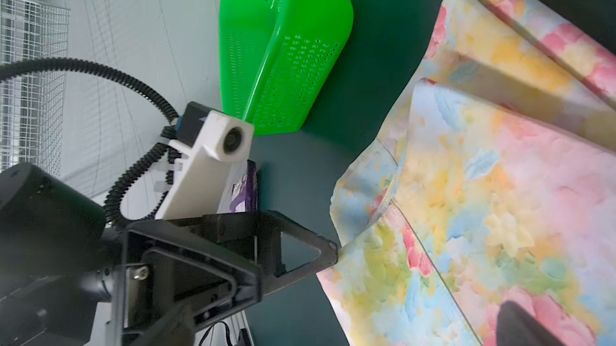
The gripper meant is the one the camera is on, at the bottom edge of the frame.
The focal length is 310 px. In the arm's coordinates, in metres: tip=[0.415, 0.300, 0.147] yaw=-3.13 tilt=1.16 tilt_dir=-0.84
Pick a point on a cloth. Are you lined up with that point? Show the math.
Cloth: at (542, 186)
Going straight down, the gripper lands at: (529, 299)
Offset right in the picture ≈ 0.019 m
Offset up in the picture ≈ 0.051 m
Picture right, in the arm's axes = (cos(yaw), sin(yaw)) = (cos(-3.13), sin(-3.13)) = (-1.000, -0.012)
Picture up, in the arm's axes = (-sin(yaw), cos(yaw)) = (0.012, -1.000)
Move = offset right × picture right + offset up × picture up = 0.019 × (-1.000, -0.012) + 0.051 × (0.012, -1.000) = (-0.018, -0.051) m
Goal = tip + move = (0.415, 0.300) + (-0.018, -0.051) = (0.397, 0.249) m
Distance to move = √((-0.018)² + (-0.051)²) = 0.054 m
Lined up (within 0.02 m)? 0.054 ≥ 0.02, so no
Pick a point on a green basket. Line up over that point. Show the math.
Green basket: at (287, 6)
Going straight down, the gripper lands at: (529, 299)
Offset right in the picture ≈ -0.133 m
Offset up in the picture ≈ 0.225 m
Picture right, in the arm's axes = (cos(yaw), sin(yaw)) = (cos(-3.13), sin(-3.13)) = (-1.000, -0.012)
Picture up, in the arm's axes = (-sin(yaw), cos(yaw)) = (0.012, -1.000)
Move = offset right × picture right + offset up × picture up = -0.133 × (-1.000, -0.012) + 0.225 × (0.012, -1.000) = (0.136, -0.223) m
Goal = tip + move = (0.415, 0.300) + (0.136, -0.223) = (0.551, 0.077) m
Distance to move = √(0.136² + (-0.223)²) = 0.261 m
Lined up before moving (within 0.02 m)? 0.261 ≥ 0.02, so no
